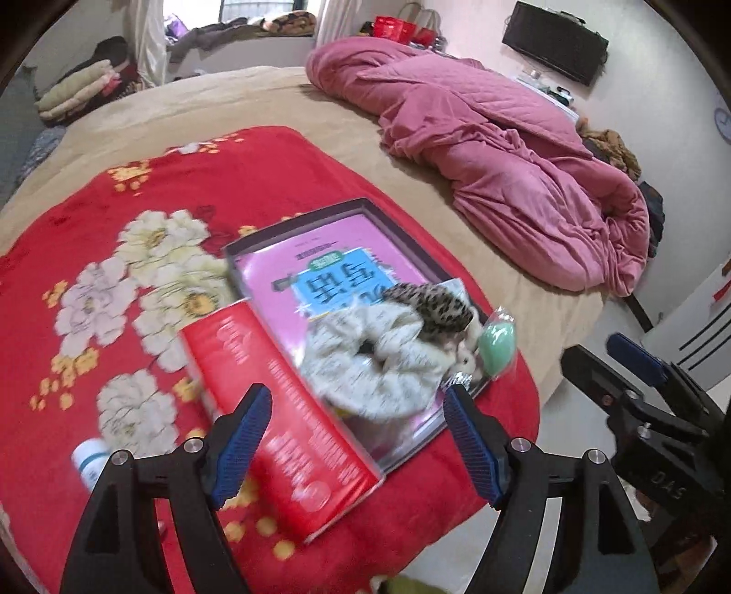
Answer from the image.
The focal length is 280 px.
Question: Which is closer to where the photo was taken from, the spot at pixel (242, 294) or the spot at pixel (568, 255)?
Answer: The spot at pixel (242, 294)

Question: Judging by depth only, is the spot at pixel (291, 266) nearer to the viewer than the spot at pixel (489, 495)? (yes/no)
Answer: No

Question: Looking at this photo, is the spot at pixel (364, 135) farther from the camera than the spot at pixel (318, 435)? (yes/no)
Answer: Yes

